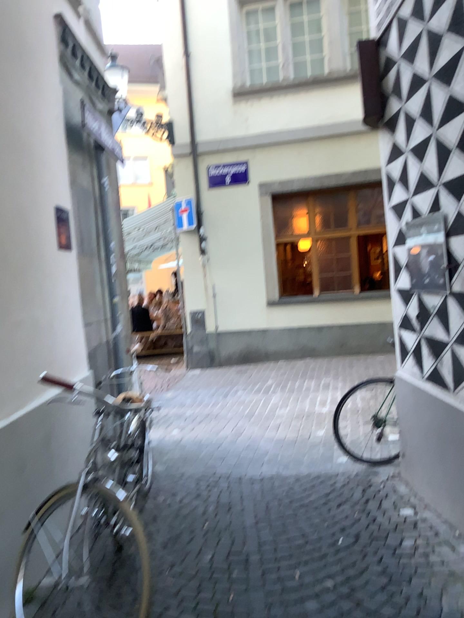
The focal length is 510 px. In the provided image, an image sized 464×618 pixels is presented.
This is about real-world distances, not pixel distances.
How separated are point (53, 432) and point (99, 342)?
1.30 meters

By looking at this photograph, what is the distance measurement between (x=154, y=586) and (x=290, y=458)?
196 centimetres

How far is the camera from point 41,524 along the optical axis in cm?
245

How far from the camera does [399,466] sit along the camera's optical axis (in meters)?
3.67

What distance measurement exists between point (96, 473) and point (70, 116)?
279cm

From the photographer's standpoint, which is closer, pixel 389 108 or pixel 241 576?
pixel 241 576

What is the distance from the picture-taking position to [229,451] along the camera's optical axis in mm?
4480

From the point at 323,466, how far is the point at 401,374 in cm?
114

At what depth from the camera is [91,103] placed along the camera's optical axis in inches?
167

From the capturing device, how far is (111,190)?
4.58 metres

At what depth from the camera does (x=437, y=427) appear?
278 cm

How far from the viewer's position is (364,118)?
10.8 ft

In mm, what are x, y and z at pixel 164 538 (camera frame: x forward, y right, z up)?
(2873, -372, -1321)

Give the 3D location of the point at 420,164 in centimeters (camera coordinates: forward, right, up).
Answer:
(272, 100, 73)

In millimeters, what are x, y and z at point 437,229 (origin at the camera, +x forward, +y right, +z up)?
(2617, 1051, 372)

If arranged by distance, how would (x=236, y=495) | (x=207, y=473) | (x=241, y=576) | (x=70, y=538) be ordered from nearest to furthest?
(x=70, y=538) < (x=241, y=576) < (x=236, y=495) < (x=207, y=473)

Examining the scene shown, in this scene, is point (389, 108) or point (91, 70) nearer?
point (389, 108)

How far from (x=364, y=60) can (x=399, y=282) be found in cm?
142

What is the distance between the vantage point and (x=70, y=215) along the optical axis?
3557mm

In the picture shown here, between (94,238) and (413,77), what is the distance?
8.55 ft

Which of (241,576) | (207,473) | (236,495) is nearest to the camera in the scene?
(241,576)

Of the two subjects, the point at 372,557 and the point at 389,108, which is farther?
the point at 389,108

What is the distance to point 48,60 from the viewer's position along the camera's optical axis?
3.27m
